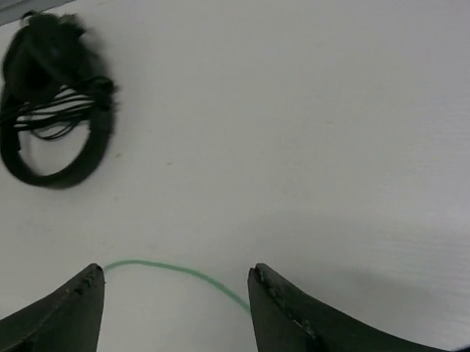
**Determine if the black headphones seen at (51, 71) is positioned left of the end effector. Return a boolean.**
true

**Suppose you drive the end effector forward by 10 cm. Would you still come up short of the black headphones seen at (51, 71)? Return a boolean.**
true

